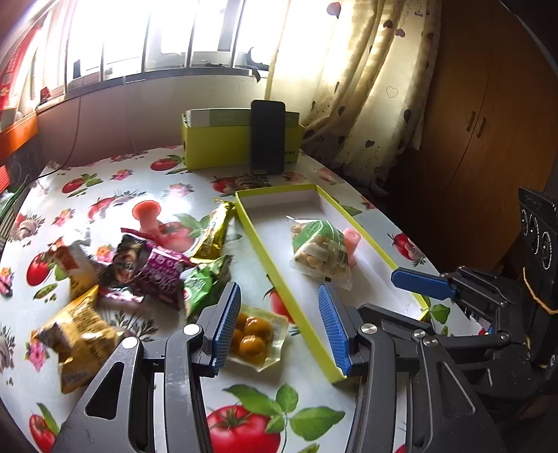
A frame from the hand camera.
Operator: Which of these two is further from the camera: the spot at pixel (420, 336), the spot at pixel (409, 193)?
[A] the spot at pixel (409, 193)
[B] the spot at pixel (420, 336)
Robot: A
Operator: The spot at pixel (367, 128) and the spot at pixel (398, 365): which of them is farther from the lens?
[A] the spot at pixel (398, 365)
[B] the spot at pixel (367, 128)
Robot: B
Operator: Which is at less depth: the spot at pixel (336, 373) or the spot at pixel (235, 67)?
[A] the spot at pixel (235, 67)
[B] the spot at pixel (336, 373)
Robot: B
Operator: What is the depth value of the spot at pixel (200, 190)?
[A] 57 centimetres
[B] 36 centimetres
[C] 90 centimetres
Robot: B
Operator: How far apart, point to point, are the spot at pixel (420, 336) and the spot at pixel (336, 373)?
[A] 11 centimetres
[B] 7 centimetres
Robot: A
Operator: Length of the straight line joining the spot at pixel (367, 128) and the spot at pixel (409, 193)?
[A] 37 centimetres
[B] 22 centimetres
[C] 7 centimetres
[D] 13 centimetres
Robot: A
Operator: So how far is the spot at pixel (235, 67) from the spot at pixel (398, 365)?
[A] 75 centimetres
[B] 148 centimetres
[C] 290 centimetres
[D] 568 centimetres
Robot: A
